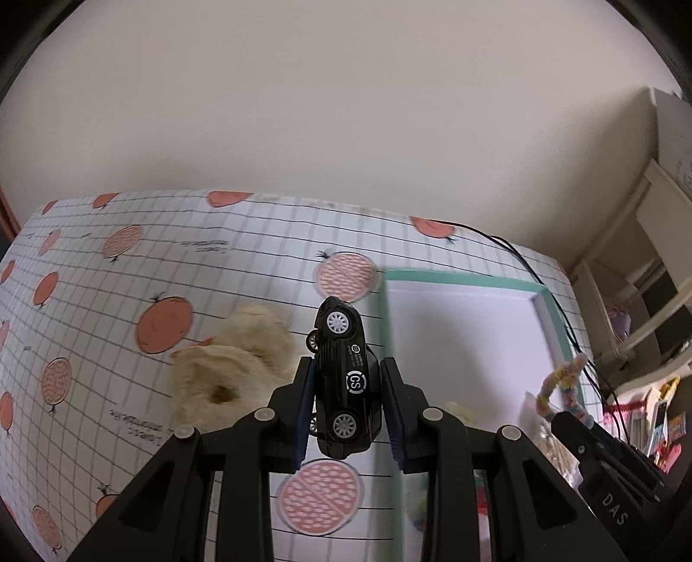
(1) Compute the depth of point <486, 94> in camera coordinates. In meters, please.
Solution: 0.223 meters
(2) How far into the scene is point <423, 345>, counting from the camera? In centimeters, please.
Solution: 24.3 centimeters
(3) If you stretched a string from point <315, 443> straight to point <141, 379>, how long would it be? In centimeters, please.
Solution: 17.3 centimeters
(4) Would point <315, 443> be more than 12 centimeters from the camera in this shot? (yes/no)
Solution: yes
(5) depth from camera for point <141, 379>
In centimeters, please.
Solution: 18.8 centimeters
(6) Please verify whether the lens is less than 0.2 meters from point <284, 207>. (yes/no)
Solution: no
